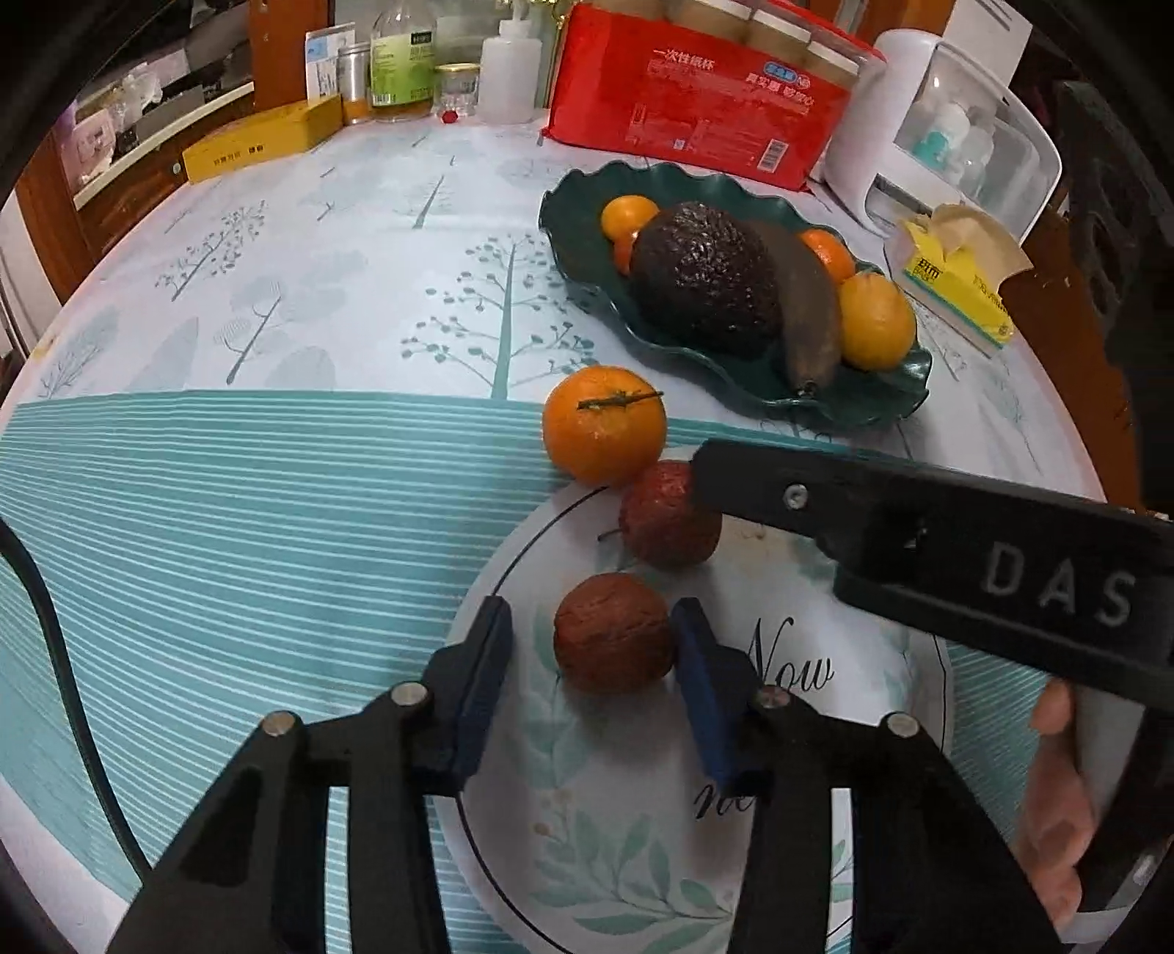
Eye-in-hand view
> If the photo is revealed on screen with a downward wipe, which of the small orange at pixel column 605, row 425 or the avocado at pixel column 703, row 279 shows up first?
the avocado
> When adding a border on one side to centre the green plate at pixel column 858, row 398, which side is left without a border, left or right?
left
